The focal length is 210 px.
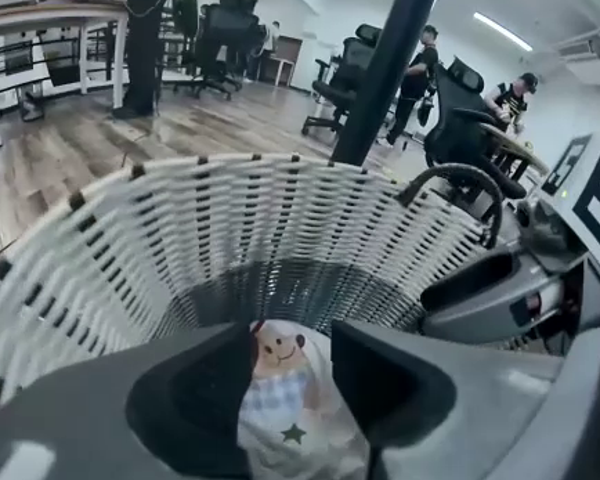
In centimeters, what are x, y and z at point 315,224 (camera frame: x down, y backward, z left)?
(-1.7, -23.9, -1.8)

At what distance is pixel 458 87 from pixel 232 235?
5.644 feet

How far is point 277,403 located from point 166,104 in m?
2.041

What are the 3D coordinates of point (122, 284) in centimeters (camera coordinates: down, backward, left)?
(2.9, -10.1, 10.5)

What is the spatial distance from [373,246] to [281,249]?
0.124 meters

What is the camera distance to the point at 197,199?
13.9cm

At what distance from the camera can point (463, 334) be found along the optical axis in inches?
4.82

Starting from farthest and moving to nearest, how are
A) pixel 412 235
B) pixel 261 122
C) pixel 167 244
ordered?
pixel 261 122 → pixel 412 235 → pixel 167 244

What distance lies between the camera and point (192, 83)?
5.705 ft

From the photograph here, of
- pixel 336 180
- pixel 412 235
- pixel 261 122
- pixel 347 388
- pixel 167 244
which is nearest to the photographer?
pixel 347 388

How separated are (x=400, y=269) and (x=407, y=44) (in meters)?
0.297

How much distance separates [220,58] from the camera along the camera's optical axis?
1468 millimetres

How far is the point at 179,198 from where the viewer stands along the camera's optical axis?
125 mm

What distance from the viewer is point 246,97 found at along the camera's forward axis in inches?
88.70

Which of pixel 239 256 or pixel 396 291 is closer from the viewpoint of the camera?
pixel 239 256

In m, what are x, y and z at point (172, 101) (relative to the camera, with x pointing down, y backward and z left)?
(-1.213, -1.423, 1.131)

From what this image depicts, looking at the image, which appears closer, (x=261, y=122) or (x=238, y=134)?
(x=238, y=134)

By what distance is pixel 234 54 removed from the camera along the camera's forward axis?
152.6 centimetres

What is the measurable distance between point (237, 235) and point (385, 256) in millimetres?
197

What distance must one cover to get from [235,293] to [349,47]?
88.52 inches

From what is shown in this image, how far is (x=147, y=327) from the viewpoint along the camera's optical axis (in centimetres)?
13.7

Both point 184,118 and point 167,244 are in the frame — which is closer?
point 167,244

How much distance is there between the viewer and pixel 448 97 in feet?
3.236
